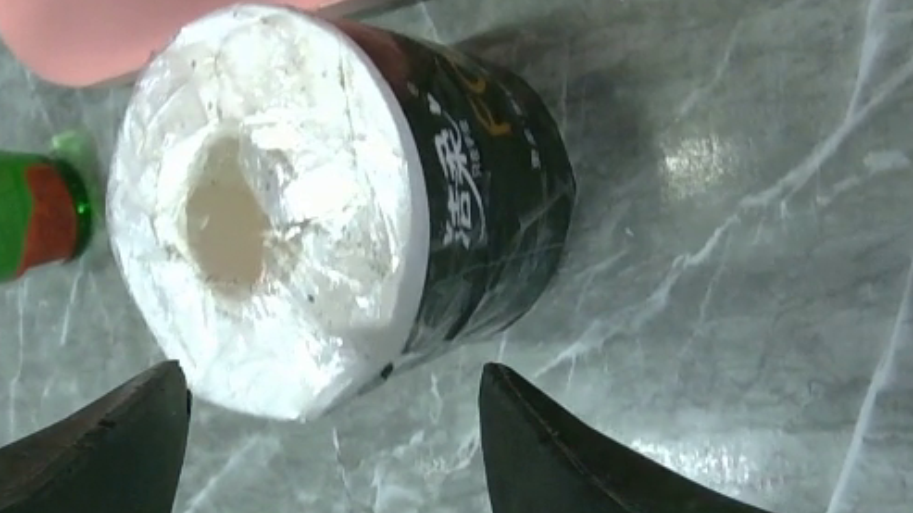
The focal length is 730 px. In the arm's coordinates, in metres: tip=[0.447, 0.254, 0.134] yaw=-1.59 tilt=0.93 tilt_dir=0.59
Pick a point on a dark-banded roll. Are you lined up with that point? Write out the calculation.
Dark-banded roll: pixel (343, 213)
Spot straight below the gripper: (391, 362)
Gap right in the image ≈ -0.006 m
Gap up in the image ≈ 0.034 m
Image right, in the arm's axes = (cos(yaw), sin(yaw)) = (cos(-1.59), sin(-1.59)) = (-0.019, -1.000)
Image up, in the arm's axes = (-sin(yaw), cos(yaw)) = (1.000, -0.019)
Move = gap right · image right + gap up · image up = -0.006 · (-0.019, -1.000) + 0.034 · (1.000, -0.019) = (0.034, 0.005) m
New position = tip + move = (0.447, 0.254) + (0.034, 0.005) = (0.481, 0.259) m
Distance to move = √(0.034² + 0.005²) = 0.034 m
Lined up (within 0.02 m)? 0.034 ≥ 0.02, so no
